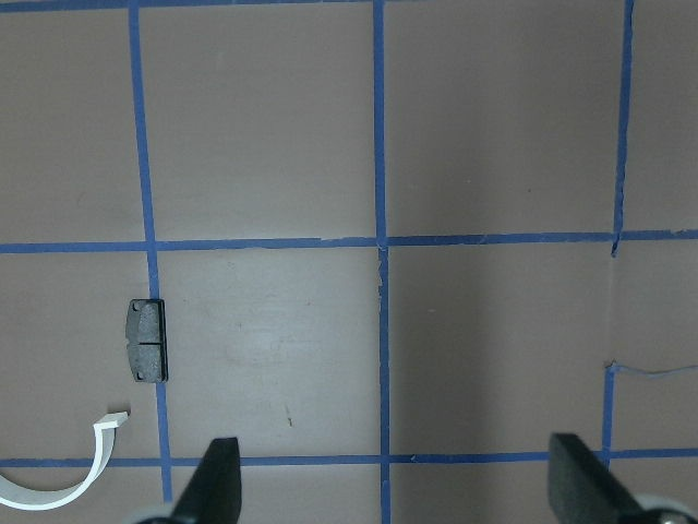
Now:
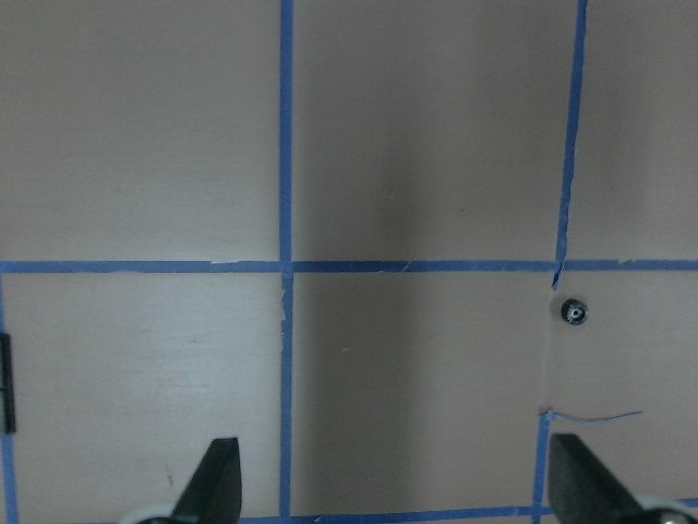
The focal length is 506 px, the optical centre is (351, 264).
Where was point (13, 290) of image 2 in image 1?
[166, 264]
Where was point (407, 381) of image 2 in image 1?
[485, 338]
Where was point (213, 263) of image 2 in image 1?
[322, 240]
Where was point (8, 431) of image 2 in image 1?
[163, 378]
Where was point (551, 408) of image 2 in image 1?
[615, 362]
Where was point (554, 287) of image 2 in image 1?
[613, 255]
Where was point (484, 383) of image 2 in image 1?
[553, 340]
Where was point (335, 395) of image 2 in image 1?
[424, 350]
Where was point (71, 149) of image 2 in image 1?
[213, 151]
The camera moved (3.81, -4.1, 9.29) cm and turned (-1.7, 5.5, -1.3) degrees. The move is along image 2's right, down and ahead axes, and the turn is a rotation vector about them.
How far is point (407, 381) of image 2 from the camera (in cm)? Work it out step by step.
Match in image 1: (485, 338)
Lens distortion: small
With the camera's turn undone = (485, 338) rotated by (1.7, -5.5, 1.3) degrees = (432, 324)
Disparity in y = 324 - 381 = -57 px
Pixels from centre = 324 - 264 = 60 px
Depth = (focal length * move down - pixels from centre * move ahead) / disparity = (506 * (-4.1) - 60 * 9.29) / (-57) = (-2074.6 - 557.4) / (-57) = -2632 / (-57) = 46.2 cm
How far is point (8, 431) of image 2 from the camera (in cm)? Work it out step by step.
Match in image 1: (163, 378)
Lens distortion: small
With the camera's turn undone = (163, 378) rotated by (1.7, -5.5, 1.3) degrees = (104, 362)
Disparity in x = 104 - 8 = 96 px
Pixels from centre = 104 - 351 = -247 px
Depth = (focal length * move right - pixels from centre * move ahead) / disparity = (506 * 3.81 - (-247) * 9.29) / 96 = (1927.86 - (-2294.63)) / 96 = 4222.49 / 96 = 44.0 cm
